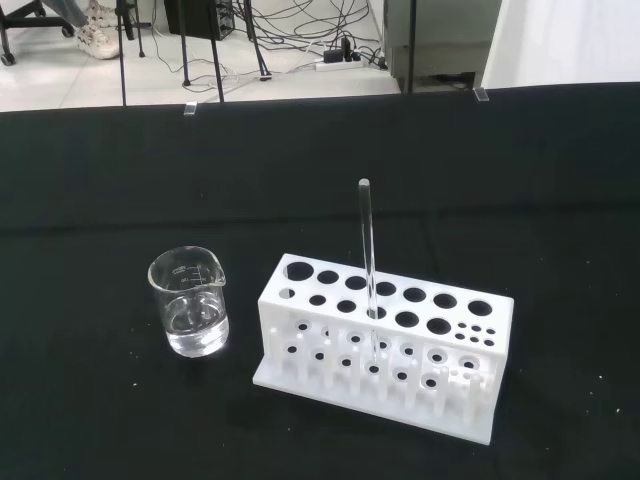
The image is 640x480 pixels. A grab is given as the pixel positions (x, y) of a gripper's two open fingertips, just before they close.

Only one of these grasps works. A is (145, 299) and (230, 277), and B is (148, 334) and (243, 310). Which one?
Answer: A

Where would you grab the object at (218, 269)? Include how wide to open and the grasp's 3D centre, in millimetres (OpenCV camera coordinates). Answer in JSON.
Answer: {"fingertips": [[143, 300], [233, 278]], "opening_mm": 89, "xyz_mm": [-133, 48, 610]}

